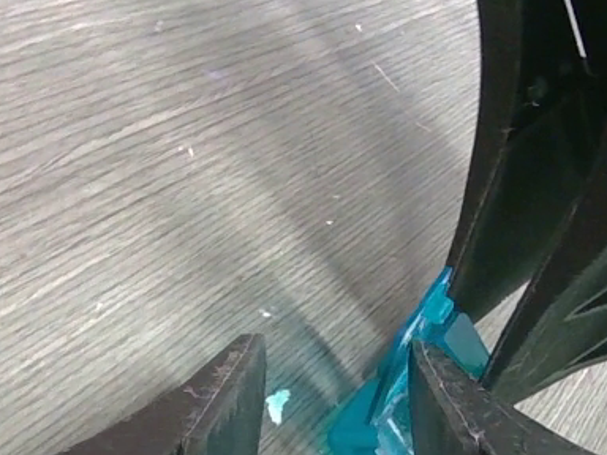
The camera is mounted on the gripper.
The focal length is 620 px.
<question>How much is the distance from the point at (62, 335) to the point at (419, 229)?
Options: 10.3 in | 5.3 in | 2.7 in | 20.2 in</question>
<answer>5.3 in</answer>
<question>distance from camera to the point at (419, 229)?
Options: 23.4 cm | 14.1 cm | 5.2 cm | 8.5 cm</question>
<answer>23.4 cm</answer>
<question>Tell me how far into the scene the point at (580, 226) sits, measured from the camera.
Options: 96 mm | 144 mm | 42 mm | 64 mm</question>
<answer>144 mm</answer>
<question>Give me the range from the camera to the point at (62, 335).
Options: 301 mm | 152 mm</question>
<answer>152 mm</answer>
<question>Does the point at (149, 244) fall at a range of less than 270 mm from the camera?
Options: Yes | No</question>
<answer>Yes</answer>
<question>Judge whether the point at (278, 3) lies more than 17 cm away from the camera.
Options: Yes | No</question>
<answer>Yes</answer>
